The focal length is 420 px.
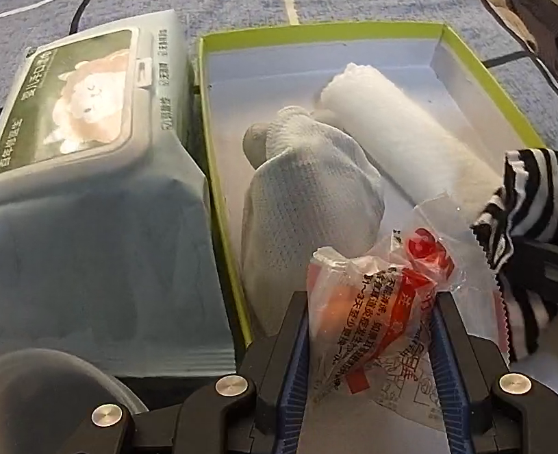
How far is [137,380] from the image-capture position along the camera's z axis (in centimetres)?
12.1

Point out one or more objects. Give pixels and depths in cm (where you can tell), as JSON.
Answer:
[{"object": "rolled white towel", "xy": [413, 143], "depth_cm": 18.2}, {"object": "clear round lid", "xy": [28, 415]}, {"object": "crinkly red-printed plastic packet", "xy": [372, 293], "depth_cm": 10.1}, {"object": "grey glove", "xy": [307, 198], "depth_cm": 13.4}, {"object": "green-rimmed white box", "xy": [331, 35], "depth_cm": 22.0}]

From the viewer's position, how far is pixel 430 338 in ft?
0.34

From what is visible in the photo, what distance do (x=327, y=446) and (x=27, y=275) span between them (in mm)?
114

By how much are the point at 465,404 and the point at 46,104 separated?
0.497ft

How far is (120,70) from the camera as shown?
5.53 inches

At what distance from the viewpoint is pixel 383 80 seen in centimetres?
19.8

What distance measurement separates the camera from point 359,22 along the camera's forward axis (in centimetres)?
21.8

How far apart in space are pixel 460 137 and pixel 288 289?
0.482 feet

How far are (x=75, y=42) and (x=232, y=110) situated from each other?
0.09 m

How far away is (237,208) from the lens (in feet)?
0.62

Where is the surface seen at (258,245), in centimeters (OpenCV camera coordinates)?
(-0.7, 0.6, 13.8)

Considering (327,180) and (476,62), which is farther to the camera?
(476,62)

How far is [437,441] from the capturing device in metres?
0.14

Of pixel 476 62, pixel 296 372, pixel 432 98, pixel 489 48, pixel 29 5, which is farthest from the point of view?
pixel 29 5

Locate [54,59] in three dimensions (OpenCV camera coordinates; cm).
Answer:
(-9.8, -6.6, 14.9)

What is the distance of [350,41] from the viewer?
225 mm

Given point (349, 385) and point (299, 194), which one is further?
point (299, 194)
